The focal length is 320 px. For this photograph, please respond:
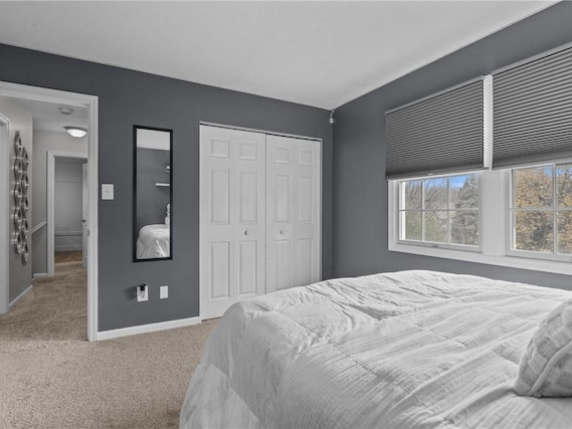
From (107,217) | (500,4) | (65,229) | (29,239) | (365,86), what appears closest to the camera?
(500,4)

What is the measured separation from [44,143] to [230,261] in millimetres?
4321

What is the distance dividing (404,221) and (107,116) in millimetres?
2989

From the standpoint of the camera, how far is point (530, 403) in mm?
643

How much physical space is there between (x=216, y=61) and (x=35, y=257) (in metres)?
4.79

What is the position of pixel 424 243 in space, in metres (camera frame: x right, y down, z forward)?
(1.30, 0.27, 3.07)

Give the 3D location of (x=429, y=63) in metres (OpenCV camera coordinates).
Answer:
(1.28, -1.34, 2.90)

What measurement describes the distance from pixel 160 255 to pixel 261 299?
1998 millimetres

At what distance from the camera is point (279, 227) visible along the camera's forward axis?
12.6ft

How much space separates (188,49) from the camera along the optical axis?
8.73 feet

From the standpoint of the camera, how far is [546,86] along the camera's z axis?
209 cm

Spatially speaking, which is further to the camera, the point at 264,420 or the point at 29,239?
the point at 29,239

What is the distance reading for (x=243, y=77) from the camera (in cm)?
321

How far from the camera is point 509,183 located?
2.42 metres

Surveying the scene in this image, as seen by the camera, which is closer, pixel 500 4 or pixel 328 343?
pixel 328 343

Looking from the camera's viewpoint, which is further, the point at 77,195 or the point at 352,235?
the point at 77,195

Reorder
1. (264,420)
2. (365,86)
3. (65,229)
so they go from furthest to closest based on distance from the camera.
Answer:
(65,229) > (365,86) > (264,420)

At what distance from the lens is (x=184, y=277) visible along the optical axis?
3235 millimetres

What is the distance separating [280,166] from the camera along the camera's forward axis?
12.6ft

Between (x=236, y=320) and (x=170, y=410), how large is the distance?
36.3 inches

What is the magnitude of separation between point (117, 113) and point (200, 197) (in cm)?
108

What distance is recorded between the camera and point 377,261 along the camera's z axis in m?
3.45

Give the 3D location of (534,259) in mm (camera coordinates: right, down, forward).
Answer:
(1702, 310, 2253)
